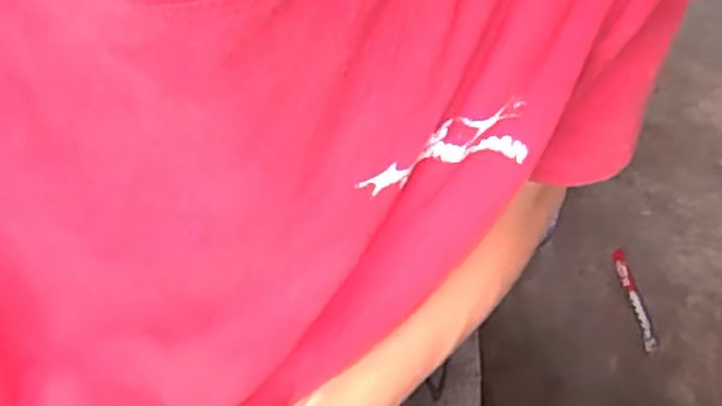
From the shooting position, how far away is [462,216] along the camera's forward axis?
345mm

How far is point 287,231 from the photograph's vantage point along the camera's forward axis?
30.5cm

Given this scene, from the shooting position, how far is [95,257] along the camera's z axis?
0.31 m

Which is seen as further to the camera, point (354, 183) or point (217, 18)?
point (354, 183)

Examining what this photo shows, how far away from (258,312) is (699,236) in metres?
1.12

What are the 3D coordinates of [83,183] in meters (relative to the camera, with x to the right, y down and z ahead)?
(-0.095, -0.007, 0.274)

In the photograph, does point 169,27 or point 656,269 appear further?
point 656,269

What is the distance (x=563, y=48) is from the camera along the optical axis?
28.8cm

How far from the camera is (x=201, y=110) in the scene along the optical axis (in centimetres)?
24.3

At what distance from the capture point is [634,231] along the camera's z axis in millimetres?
1293

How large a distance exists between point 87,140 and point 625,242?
1.15 m

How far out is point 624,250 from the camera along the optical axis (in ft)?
4.18

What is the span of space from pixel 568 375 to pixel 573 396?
0.107 feet

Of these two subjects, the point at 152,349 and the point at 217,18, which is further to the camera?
the point at 152,349

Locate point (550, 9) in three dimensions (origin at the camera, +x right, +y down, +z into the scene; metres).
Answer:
(0.066, -0.067, 0.277)

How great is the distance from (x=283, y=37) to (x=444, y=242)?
6.00 inches

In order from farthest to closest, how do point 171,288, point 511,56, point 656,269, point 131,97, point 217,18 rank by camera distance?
point 656,269
point 171,288
point 511,56
point 131,97
point 217,18

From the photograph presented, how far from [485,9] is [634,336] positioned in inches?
41.61

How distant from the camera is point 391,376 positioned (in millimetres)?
418

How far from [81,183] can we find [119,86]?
0.163 feet

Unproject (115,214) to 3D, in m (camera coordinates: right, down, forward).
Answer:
(-0.088, 0.004, 0.286)

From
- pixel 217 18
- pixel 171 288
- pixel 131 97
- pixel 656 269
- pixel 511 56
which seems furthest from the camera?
pixel 656 269

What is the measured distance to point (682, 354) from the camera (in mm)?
1222
